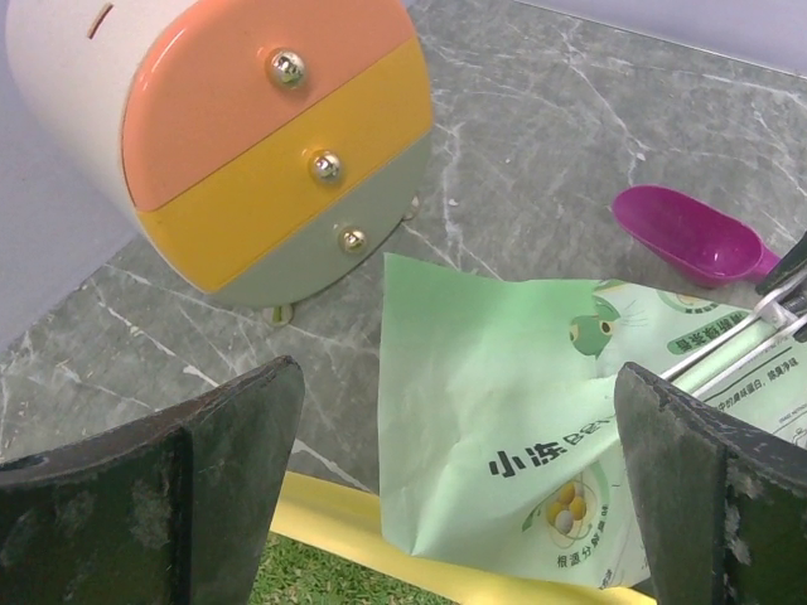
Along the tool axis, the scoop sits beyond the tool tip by 9.9 inches.
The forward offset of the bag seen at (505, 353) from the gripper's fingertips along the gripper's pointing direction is 2.3 inches.
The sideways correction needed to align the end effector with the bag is 0.7 inches to the right.
